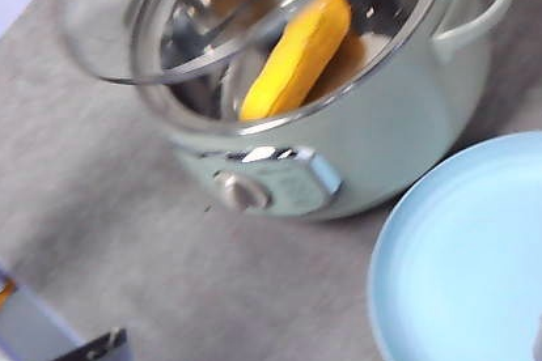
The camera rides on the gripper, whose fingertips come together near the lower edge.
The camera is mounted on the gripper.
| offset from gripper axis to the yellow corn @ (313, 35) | 1.9 centimetres left, then 4.9 centimetres up |
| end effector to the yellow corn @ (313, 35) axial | 34.3 centimetres |
